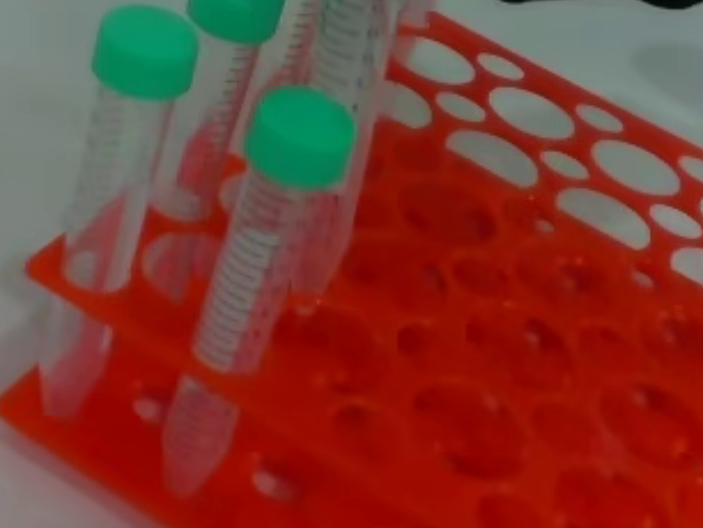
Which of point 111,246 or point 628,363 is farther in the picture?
point 628,363

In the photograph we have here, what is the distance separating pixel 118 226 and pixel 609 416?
0.433 ft

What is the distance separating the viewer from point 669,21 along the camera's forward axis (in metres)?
0.649

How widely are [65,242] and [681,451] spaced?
0.161 metres

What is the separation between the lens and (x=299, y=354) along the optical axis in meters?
0.328

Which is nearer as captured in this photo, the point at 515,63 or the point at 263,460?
the point at 263,460

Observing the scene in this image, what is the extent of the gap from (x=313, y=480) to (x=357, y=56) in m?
0.108

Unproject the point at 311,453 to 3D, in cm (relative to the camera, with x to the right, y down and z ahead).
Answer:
(-0.9, 4.0, 29.9)

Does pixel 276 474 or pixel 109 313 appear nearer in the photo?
pixel 109 313

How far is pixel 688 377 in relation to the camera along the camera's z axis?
375mm

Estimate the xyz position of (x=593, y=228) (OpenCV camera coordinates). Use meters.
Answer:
(0.070, -0.010, 0.408)

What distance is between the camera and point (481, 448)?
32.3 centimetres

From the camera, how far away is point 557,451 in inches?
12.74

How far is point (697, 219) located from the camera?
421mm

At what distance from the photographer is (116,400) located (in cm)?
34.9

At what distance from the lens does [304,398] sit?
0.310 metres

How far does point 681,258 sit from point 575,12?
0.202 metres
